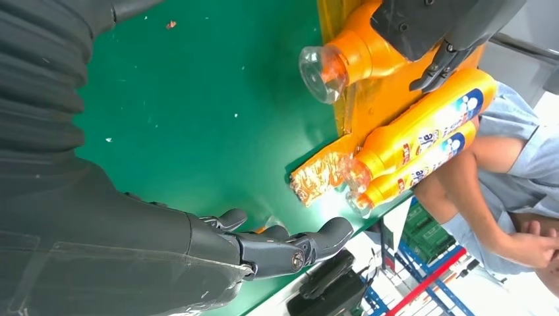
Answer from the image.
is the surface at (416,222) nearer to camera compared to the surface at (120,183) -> no
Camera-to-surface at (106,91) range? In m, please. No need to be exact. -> 0.25 m
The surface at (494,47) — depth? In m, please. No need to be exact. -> 1.01 m
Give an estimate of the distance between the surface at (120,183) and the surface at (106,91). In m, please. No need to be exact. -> 0.11 m
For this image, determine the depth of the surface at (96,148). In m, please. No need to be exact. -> 0.27 m
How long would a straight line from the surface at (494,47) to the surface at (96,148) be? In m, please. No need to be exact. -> 1.27 m
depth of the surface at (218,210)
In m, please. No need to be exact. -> 0.42 m
